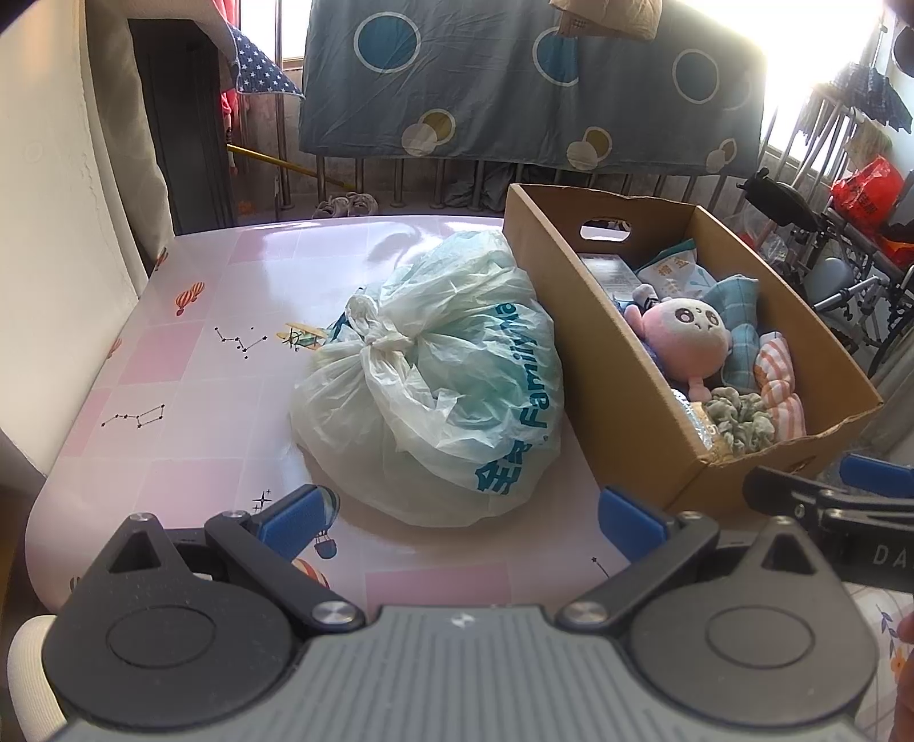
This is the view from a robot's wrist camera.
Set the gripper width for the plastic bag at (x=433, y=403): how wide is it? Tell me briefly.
7.8 in wide.
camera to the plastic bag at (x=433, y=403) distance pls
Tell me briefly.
The plastic bag at (x=433, y=403) sits about 10.9 in away.
